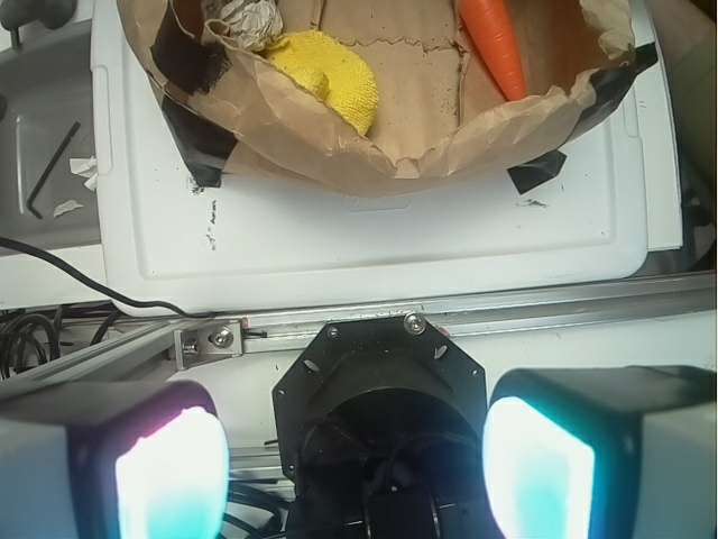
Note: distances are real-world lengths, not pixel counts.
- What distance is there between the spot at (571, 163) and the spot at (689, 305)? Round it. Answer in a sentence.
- That's roughly 6 inches.
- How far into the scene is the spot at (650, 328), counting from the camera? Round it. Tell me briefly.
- Depth: 11 inches.
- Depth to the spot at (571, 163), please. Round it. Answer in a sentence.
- The camera is 11 inches from the spot at (571, 163).
